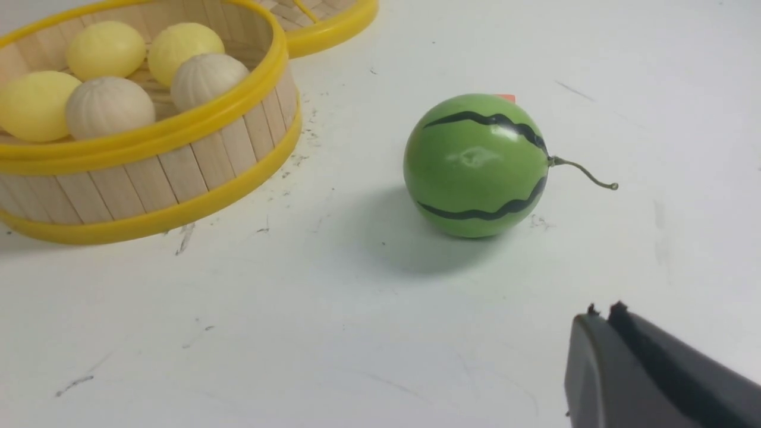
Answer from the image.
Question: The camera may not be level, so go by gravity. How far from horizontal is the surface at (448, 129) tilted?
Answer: 30°

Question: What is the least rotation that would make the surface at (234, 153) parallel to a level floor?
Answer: 86°

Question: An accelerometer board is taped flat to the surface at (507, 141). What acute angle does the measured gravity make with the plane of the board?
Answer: 51°

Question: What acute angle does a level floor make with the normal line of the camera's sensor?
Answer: 42°

